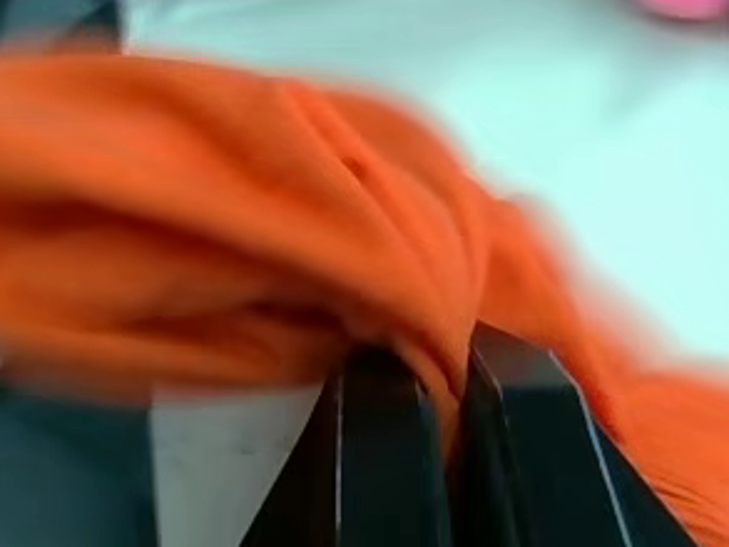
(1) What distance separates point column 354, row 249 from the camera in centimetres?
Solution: 8 centimeters
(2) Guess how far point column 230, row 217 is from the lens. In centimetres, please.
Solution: 8 centimeters
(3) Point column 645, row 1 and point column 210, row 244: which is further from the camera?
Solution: Point column 645, row 1
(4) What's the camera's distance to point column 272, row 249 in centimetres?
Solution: 8 centimeters
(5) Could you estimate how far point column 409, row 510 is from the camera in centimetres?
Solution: 7 centimeters
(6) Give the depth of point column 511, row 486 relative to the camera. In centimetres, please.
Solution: 7 centimeters
